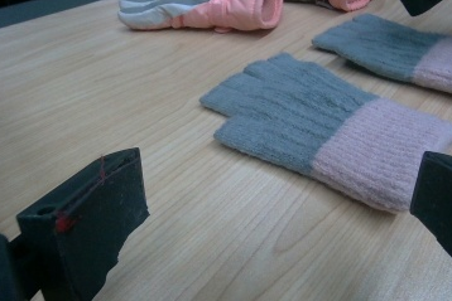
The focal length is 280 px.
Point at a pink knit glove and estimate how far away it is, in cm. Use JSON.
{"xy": [224, 14], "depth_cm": 28.9}
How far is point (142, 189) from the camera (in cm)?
9.1
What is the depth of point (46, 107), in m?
0.222
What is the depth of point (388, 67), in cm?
22.2
